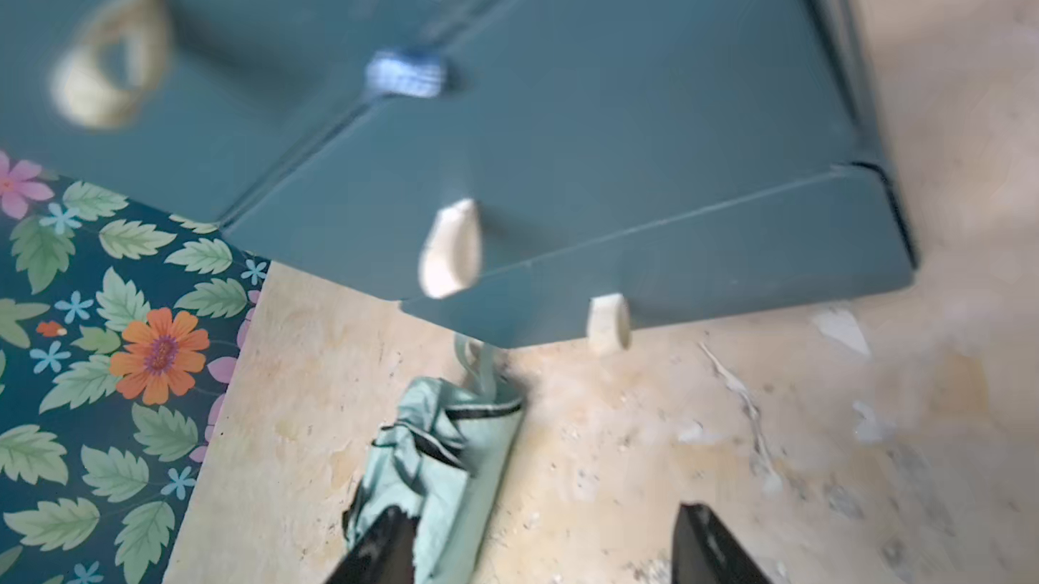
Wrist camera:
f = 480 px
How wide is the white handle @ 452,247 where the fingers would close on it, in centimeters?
1.5 centimeters.

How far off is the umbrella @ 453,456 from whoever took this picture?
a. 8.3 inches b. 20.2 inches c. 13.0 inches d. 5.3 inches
a.

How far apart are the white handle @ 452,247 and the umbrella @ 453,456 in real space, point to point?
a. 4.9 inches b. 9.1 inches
a.

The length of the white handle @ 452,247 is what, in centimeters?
2.4 centimeters.

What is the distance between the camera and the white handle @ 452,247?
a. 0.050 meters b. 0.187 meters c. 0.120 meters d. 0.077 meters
c.

